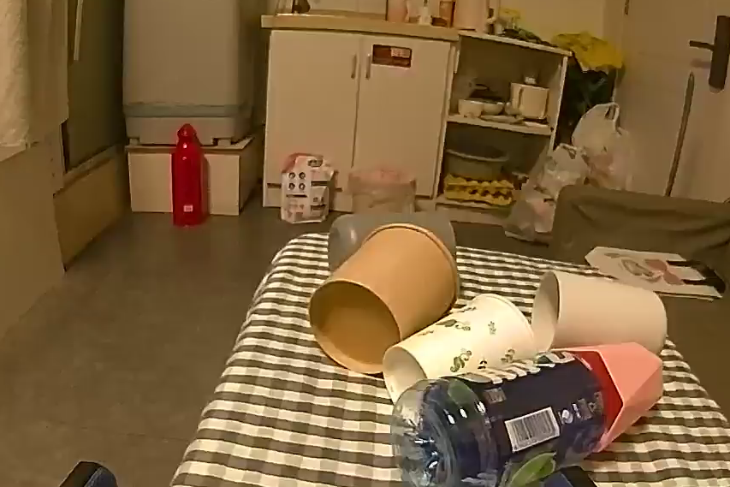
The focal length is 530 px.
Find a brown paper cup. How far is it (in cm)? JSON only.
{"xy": [382, 296], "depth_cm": 32.8}
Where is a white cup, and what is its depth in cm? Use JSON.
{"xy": [605, 311], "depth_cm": 35.1}
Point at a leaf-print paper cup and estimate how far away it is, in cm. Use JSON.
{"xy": [459, 347], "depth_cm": 30.0}
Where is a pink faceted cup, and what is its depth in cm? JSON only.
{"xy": [626, 386], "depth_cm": 26.9}
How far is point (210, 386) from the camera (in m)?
1.13
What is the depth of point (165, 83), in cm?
175.6
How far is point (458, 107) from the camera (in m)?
1.98
